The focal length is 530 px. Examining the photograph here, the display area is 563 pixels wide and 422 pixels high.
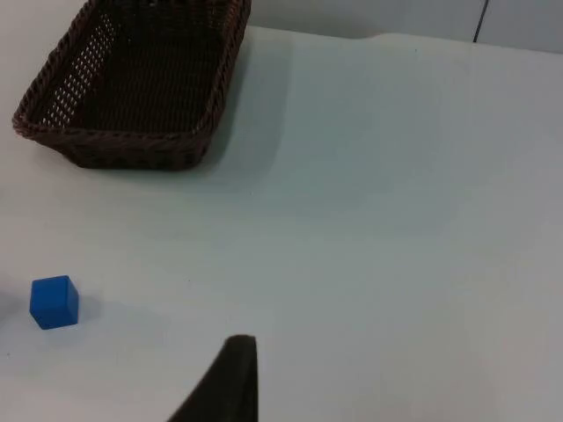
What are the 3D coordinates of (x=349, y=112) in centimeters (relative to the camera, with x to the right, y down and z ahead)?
(8.0, -13.1, 61.9)

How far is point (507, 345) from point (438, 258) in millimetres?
94

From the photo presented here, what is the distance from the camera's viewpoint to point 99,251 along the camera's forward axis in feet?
1.600

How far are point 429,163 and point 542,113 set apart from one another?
0.544 ft

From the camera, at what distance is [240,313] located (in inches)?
17.63

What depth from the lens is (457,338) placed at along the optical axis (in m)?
0.435

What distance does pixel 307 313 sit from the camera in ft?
1.471

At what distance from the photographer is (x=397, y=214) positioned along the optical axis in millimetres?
520

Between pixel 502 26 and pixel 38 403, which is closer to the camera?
pixel 38 403

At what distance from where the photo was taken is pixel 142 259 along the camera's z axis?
18.97 inches

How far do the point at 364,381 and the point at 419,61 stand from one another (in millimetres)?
444

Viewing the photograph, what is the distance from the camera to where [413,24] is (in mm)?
717

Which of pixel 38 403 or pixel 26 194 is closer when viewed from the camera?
pixel 38 403

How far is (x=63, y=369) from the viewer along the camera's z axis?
1.362 ft

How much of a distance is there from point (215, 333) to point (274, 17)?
49.5 cm

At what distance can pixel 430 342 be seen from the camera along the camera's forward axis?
43.3 cm

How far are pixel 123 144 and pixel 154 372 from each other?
0.208 metres

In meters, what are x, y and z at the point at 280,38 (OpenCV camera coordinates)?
(-0.001, -0.250, 0.716)

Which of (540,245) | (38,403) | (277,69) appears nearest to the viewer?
(38,403)

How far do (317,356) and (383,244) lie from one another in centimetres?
13.1

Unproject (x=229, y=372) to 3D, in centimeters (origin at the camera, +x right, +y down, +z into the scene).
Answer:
(-0.9, 2.6, 9.6)

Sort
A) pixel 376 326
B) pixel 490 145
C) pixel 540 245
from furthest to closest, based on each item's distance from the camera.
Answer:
pixel 490 145 > pixel 540 245 > pixel 376 326

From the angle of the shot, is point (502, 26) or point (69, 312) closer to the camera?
point (69, 312)
